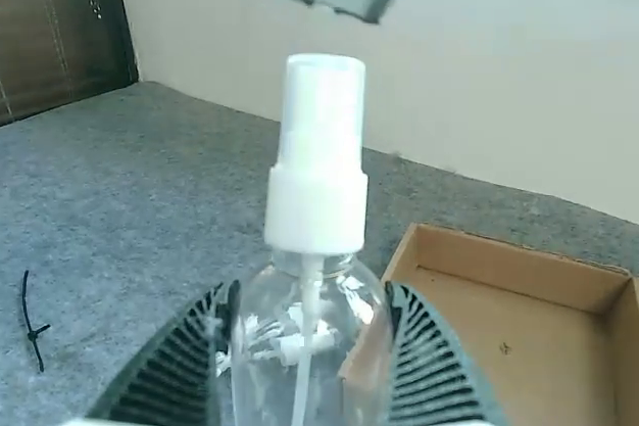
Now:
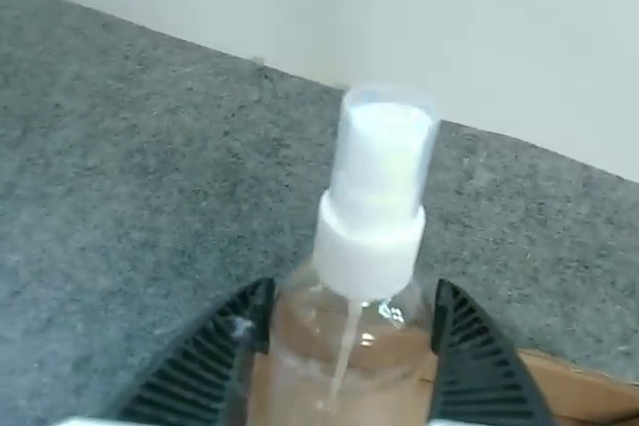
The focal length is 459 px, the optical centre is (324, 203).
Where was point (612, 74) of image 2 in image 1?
[606, 151]
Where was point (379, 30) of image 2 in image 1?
[471, 132]
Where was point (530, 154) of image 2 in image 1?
[566, 205]
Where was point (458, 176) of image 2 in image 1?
[520, 211]
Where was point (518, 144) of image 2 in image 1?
[558, 200]
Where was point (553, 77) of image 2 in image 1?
[574, 155]
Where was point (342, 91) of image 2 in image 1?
[450, 173]
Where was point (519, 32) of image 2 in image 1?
[550, 130]
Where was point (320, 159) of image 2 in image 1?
[434, 198]
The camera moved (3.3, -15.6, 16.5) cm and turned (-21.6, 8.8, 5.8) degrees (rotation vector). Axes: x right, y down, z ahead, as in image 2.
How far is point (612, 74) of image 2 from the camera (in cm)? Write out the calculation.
Match in image 1: (606, 151)
Lens distortion: small
With the camera's turn undone = (606, 151) rotated by (21.6, -8.8, -5.8) degrees = (530, -57)
Shift in y = -57 - 74 = -131 px
Pixels from centre = -57 - 203 = -260 px
Depth = (focal length · move down - pixels from centre · move ahead) / shift = (459 · (-15.6) - (-260) · 16.5) / (-131) = (-7160.4 - (-4290)) / (-131) = -2870.4 / (-131) = 21.9 cm
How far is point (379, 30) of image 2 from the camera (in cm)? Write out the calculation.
Match in image 1: (471, 132)
Lens distortion: small
With the camera's turn undone = (471, 132) rotated by (21.6, -8.8, -5.8) degrees = (393, -73)
Shift in y = -73 - 30 = -103 px
Pixels from centre = -73 - 203 = -276 px
Depth = (focal length · move down - pixels from centre · move ahead) / shift = (459 · (-15.6) - (-276) · 16.5) / (-103) = (-7160.4 - (-4554)) / (-103) = -2606.4 / (-103) = 25.3 cm
